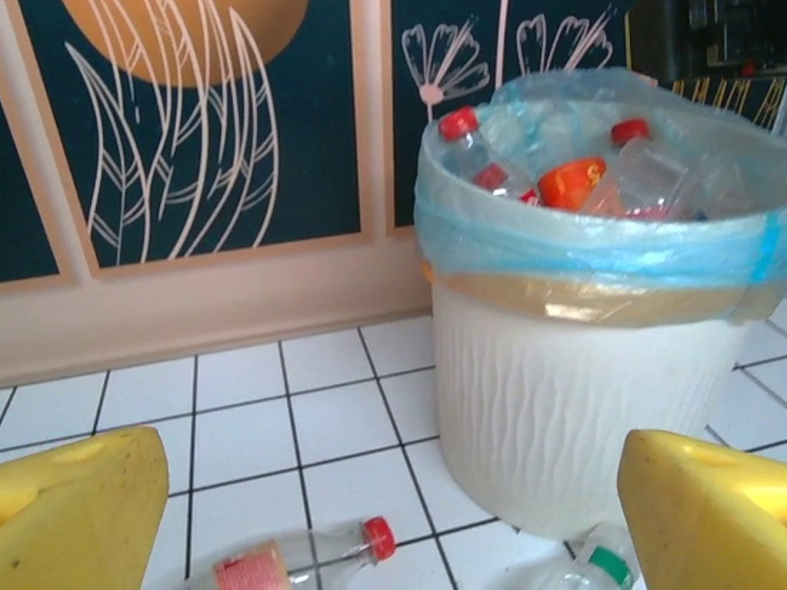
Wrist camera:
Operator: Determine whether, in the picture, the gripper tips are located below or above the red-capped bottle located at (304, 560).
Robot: Above
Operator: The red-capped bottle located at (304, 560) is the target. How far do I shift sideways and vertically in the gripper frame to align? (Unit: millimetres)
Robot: 66 mm left and 350 mm down
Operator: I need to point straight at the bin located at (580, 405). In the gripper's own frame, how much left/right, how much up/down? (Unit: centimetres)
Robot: 12.7 cm right and 18.4 cm down
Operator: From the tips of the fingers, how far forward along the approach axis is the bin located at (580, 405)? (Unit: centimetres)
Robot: Roughly 22.0 cm
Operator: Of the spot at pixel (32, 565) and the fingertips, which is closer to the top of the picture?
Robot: The fingertips
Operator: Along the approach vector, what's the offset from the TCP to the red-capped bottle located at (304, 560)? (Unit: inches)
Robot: Roughly 8.8 in
